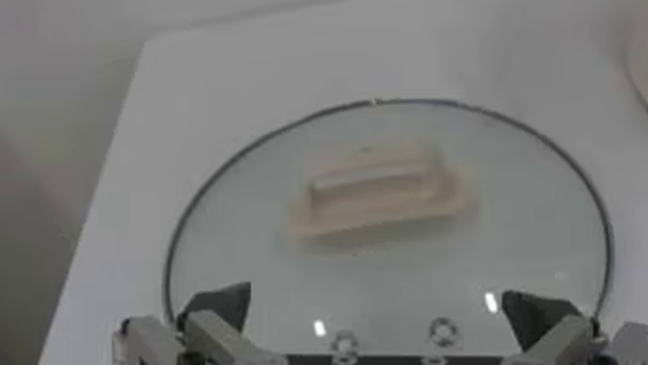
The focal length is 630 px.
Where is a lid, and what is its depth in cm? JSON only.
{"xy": [403, 208], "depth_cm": 37.6}
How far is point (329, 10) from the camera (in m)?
0.662
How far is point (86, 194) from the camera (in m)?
0.795
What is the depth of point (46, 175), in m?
0.774
